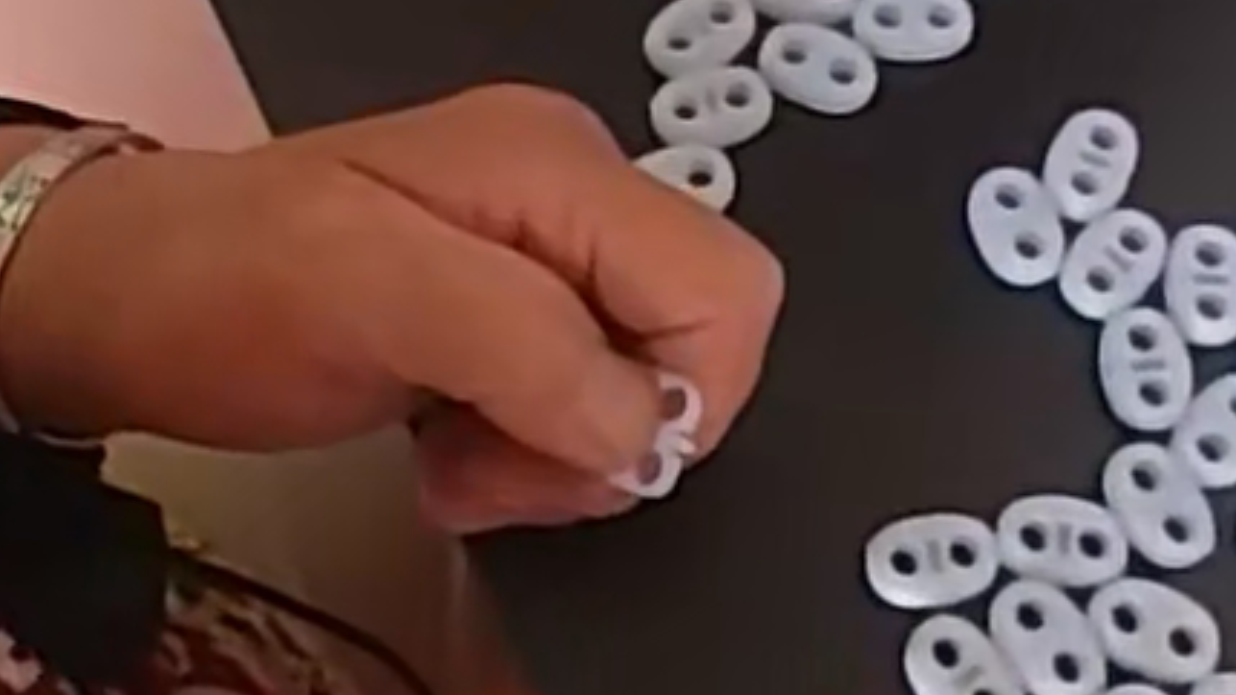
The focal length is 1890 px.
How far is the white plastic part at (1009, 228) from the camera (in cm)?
35.1
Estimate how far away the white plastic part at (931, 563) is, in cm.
32.7
